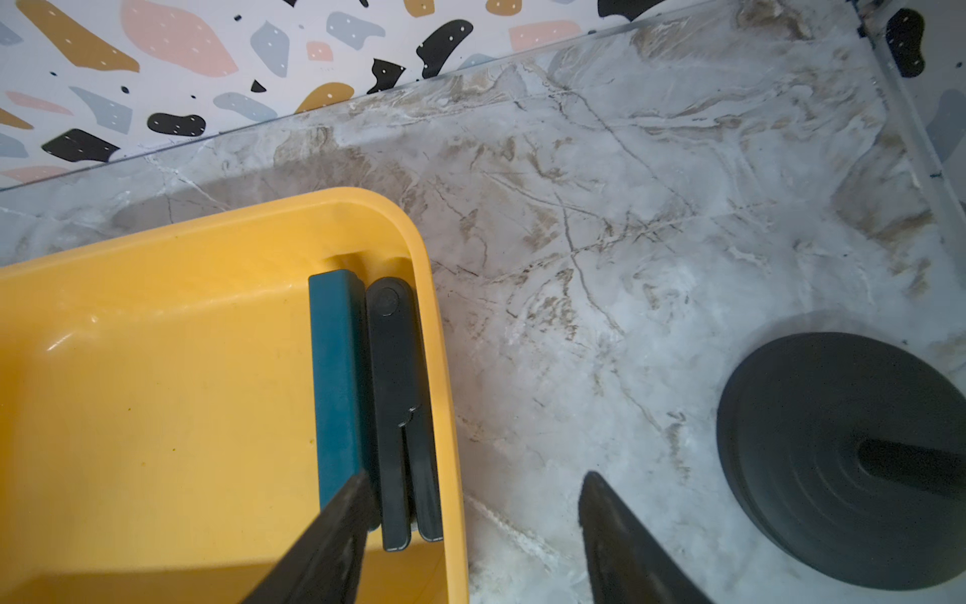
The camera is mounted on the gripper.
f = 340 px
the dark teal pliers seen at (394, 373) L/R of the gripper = left
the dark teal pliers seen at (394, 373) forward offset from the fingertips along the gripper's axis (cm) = 9.5
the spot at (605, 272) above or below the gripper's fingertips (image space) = above
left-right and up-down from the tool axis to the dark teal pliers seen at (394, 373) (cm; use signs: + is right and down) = -4.9, 3.5
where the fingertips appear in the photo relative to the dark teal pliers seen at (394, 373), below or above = below
